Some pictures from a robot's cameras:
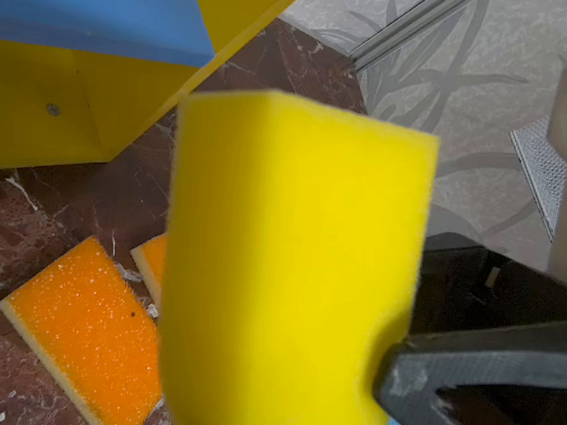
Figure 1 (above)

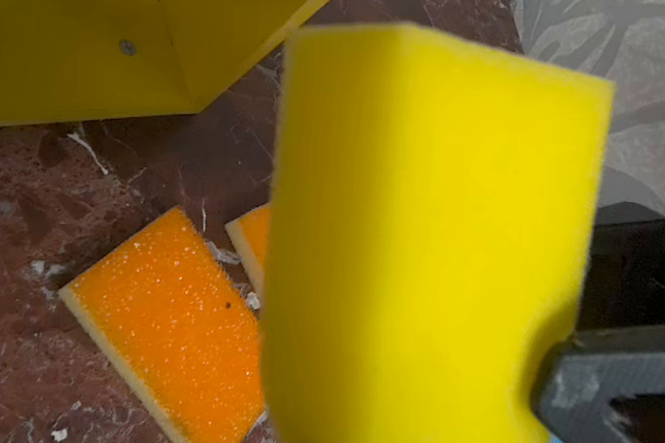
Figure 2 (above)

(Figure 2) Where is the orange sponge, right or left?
left
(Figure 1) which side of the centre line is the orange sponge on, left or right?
left
